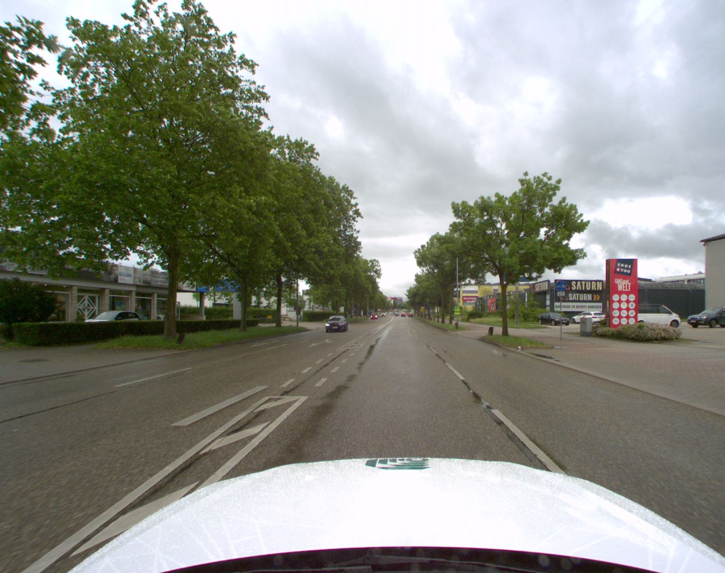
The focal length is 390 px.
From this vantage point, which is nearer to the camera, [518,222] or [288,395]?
[288,395]

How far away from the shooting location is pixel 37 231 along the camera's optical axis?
14.9 metres

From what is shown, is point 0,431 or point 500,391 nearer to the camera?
point 0,431

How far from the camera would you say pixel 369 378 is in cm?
902

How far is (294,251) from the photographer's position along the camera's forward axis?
24.8 m

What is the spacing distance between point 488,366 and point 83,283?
31.5m

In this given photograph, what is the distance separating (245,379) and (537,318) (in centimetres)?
4711

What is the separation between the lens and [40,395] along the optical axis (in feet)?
27.4

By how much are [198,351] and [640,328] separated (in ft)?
66.9

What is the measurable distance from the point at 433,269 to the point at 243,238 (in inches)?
1288

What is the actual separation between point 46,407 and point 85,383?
2.82 metres

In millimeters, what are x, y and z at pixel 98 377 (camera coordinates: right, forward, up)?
(-6867, 10583, -2375)

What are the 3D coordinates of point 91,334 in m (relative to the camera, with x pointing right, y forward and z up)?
(-13.42, 20.31, -2.42)

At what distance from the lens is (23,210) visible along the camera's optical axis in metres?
14.9

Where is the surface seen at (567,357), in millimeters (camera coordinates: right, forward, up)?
(6923, 12346, -2354)

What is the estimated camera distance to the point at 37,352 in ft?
53.2

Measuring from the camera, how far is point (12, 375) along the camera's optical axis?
36.7 feet

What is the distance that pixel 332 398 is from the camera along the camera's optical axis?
6.94m

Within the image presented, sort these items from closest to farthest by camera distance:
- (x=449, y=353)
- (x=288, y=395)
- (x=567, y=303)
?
(x=288, y=395), (x=449, y=353), (x=567, y=303)

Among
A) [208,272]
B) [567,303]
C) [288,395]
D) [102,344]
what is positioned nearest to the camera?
[288,395]

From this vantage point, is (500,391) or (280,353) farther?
(280,353)

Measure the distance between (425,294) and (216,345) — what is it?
149 ft

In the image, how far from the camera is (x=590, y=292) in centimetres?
5434
